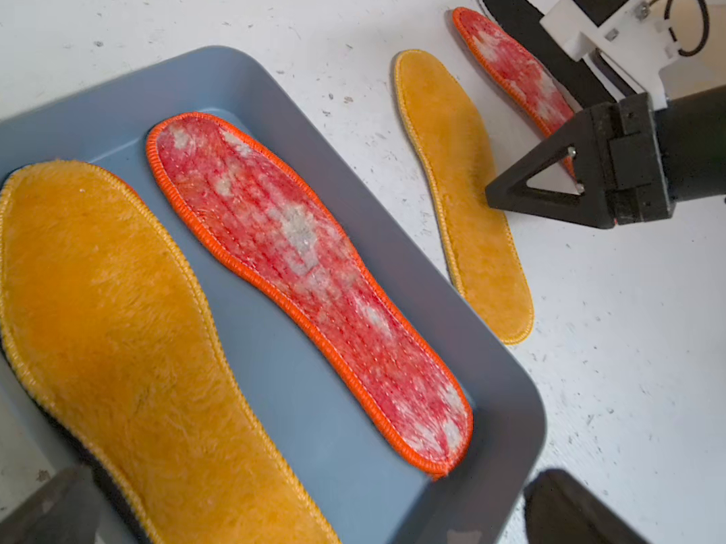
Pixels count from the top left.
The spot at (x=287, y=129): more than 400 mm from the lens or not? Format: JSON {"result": false}
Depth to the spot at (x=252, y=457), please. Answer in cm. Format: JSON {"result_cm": 19.7}
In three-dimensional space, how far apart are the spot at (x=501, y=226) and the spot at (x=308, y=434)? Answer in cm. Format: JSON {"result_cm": 20.4}
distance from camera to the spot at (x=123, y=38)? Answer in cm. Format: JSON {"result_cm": 26.4}
